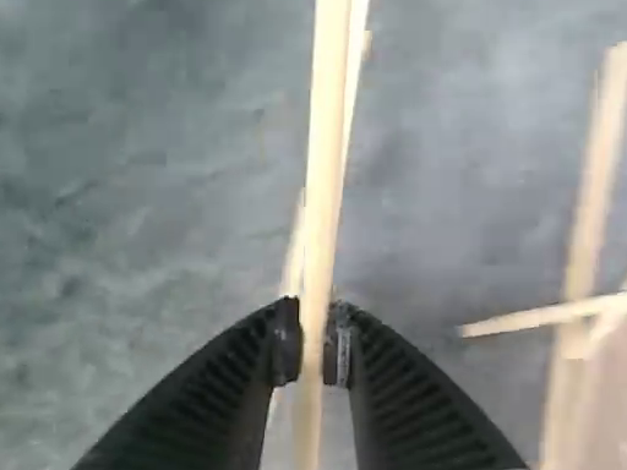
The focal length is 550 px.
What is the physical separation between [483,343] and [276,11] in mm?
129

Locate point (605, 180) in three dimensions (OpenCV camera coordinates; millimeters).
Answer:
(101, -19, 185)

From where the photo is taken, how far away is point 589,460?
0.193m

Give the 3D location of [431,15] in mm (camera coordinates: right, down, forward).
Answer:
(36, -67, 164)

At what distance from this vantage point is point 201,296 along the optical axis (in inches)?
6.89

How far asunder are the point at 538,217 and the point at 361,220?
62mm

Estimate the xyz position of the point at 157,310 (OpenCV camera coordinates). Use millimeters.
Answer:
(-48, 23, 174)

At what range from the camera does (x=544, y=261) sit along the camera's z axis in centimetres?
18.9

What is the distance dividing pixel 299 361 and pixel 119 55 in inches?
3.87

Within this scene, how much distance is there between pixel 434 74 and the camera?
169 mm

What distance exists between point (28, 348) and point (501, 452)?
143mm

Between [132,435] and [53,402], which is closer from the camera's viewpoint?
[132,435]

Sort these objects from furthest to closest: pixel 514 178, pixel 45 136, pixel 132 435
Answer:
1. pixel 514 178
2. pixel 45 136
3. pixel 132 435

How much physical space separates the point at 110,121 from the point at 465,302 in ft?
0.414

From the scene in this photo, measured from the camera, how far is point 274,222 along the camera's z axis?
0.173 meters

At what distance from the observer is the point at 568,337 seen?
0.645 ft

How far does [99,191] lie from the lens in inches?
6.45

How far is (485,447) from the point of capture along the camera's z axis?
8.6 centimetres

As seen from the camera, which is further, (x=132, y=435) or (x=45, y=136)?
(x=45, y=136)

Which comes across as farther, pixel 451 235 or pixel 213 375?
pixel 451 235

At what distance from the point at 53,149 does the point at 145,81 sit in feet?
0.104

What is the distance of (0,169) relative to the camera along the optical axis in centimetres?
15.9

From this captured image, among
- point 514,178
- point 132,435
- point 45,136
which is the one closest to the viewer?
point 132,435
